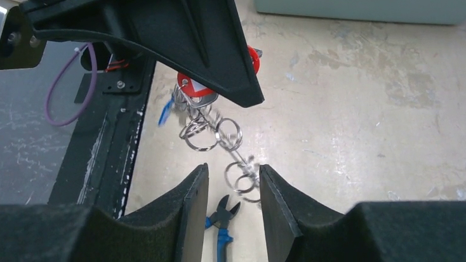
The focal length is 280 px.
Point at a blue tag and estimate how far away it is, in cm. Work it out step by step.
Position in the image: (166, 112)
Edge pixels: (161, 126), (170, 100)
Size in pixels = sqrt((170 - 161)**2 + (126 - 100)**2) = 28 px
True size ~ 4.9 cm
Depth = focal length * true size / size in pixels = 280 * 4.9 / 28 = 49.0 cm
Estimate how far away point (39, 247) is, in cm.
3.1
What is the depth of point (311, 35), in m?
0.534
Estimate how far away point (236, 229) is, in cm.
36.4
